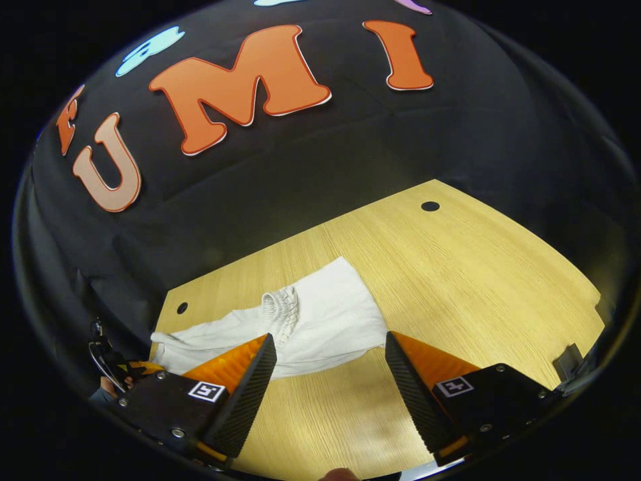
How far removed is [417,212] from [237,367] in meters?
0.574

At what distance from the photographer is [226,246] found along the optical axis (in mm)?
617

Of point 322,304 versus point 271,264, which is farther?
point 271,264

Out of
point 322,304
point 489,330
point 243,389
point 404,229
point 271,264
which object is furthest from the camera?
point 271,264

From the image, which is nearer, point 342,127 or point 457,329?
point 457,329

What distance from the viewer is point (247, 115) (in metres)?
0.374

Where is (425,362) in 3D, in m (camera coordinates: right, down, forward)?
(0.058, 0.077, 0.090)

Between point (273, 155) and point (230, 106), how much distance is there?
0.175 meters

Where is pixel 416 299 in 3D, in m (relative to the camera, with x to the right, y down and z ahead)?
(0.179, 0.125, 0.356)

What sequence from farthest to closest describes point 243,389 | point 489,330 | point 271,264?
point 271,264, point 489,330, point 243,389

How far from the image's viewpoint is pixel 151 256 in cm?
55.3

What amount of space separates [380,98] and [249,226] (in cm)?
53.4

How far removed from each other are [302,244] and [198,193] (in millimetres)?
339

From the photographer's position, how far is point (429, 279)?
0.377 metres

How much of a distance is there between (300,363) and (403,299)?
0.236 meters

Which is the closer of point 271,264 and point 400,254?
point 400,254

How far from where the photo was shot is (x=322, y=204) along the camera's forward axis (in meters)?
0.605

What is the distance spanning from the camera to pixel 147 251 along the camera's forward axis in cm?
53.1

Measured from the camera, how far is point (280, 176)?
50.9 cm

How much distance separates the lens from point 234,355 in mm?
105

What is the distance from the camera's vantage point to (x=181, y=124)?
334mm

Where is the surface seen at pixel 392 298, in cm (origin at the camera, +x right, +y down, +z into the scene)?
(13.8, 12.6, 38.1)

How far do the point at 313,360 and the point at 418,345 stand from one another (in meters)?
0.281
